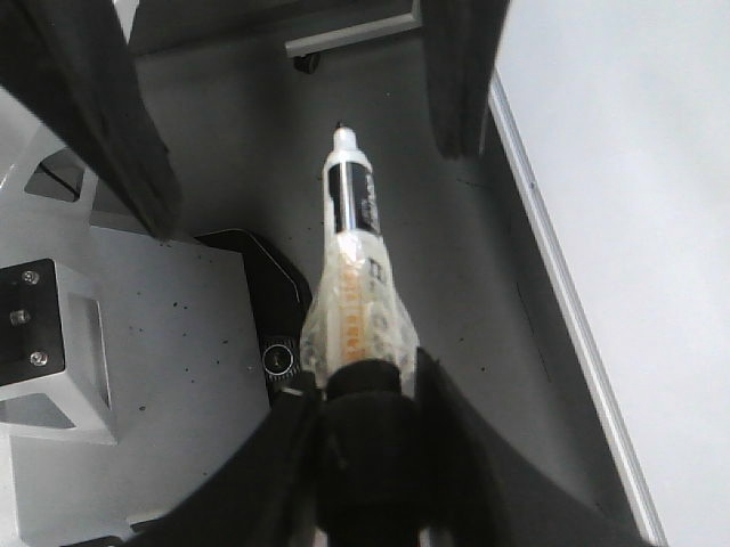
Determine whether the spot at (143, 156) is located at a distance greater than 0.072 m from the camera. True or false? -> true
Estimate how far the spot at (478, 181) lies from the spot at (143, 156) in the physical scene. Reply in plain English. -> The real-world distance between the spot at (143, 156) and the spot at (478, 181) is approximately 1.089 m.
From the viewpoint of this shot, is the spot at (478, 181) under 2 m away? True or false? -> true
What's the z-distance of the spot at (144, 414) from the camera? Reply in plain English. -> The spot at (144, 414) sits 0.582 m from the camera.
